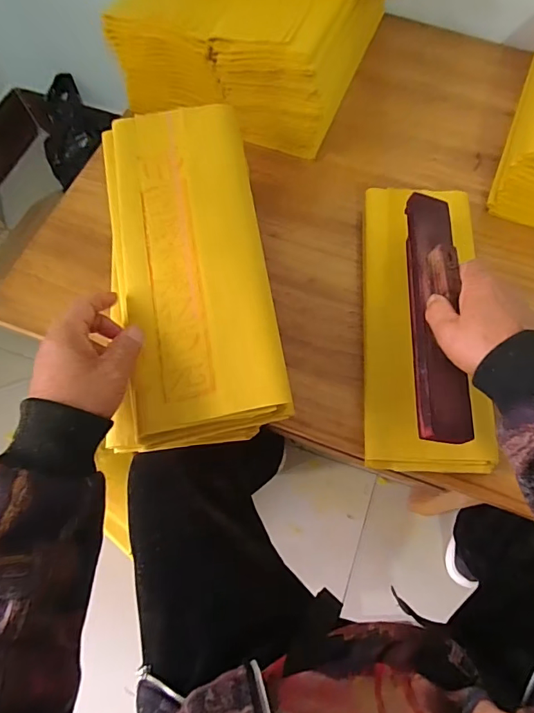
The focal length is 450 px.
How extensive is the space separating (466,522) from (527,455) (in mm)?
526

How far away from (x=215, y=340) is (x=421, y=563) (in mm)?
667

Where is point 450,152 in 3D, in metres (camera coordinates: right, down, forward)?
(0.250, -0.270, 0.585)

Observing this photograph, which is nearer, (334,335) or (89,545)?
(89,545)

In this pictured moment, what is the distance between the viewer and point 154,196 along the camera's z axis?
1.417 feet

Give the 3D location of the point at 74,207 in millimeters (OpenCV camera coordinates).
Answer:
(-230, -181, 585)

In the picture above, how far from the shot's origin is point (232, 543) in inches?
18.17

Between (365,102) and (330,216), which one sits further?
(365,102)

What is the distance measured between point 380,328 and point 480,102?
0.406m

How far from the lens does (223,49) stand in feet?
1.687

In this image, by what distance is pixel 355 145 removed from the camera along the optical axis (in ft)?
1.960

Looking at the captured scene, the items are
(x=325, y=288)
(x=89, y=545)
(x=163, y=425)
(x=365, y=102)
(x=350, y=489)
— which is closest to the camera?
(x=89, y=545)

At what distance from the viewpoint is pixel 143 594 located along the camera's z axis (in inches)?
17.80

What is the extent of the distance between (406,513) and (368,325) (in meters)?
0.523

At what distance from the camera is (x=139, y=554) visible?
465mm

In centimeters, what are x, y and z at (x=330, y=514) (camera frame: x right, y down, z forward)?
(13.0, 30.7, 83.8)

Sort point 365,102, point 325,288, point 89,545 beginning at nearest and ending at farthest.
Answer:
point 89,545, point 325,288, point 365,102

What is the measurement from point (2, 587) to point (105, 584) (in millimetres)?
197

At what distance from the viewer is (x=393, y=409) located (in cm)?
42.9

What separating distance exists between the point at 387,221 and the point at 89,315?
340mm

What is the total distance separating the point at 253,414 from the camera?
35.1 cm

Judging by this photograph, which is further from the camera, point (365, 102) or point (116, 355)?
point (365, 102)

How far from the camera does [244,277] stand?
0.388m
